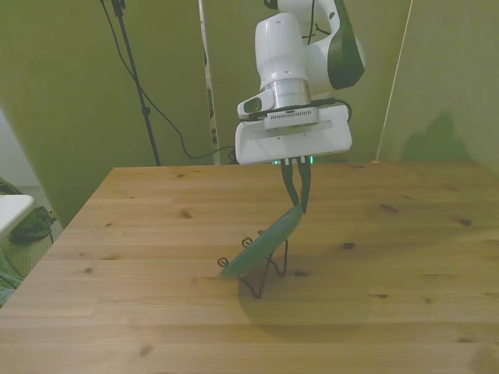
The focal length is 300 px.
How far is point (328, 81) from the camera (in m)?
0.560
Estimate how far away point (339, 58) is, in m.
0.527
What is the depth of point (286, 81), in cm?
49.5
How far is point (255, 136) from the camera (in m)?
0.522
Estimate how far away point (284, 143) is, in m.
0.516
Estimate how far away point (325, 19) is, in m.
0.650
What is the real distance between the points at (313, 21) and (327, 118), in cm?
30.6
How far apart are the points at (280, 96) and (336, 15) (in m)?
0.231
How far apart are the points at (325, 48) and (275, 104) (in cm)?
15.2
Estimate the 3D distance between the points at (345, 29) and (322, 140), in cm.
20.9
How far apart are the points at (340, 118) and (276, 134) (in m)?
0.110
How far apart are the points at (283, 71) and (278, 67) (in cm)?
1.1
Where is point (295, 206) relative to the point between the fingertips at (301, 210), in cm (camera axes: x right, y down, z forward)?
-1.1, -0.7, -1.0
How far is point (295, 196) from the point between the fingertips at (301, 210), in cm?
2.9
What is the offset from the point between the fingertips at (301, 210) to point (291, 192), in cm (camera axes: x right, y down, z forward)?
-1.9, -3.1, -0.8
